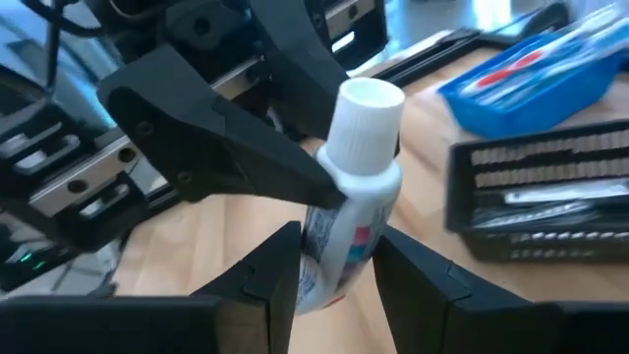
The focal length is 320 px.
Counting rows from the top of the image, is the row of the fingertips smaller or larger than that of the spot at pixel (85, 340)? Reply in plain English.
The row number is smaller for the fingertips.
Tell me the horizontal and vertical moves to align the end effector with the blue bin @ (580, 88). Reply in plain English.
The lateral and vertical move bringing the gripper in line with the blue bin is 27.1 cm right and 2.8 cm up.
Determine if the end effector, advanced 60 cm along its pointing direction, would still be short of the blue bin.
no
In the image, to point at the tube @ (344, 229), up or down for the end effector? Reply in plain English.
As shown by the wrist cam, the gripper reaches the tube in aim by moving up.
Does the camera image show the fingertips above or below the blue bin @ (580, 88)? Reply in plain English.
In the camera image, the fingertips are below the blue bin @ (580, 88).
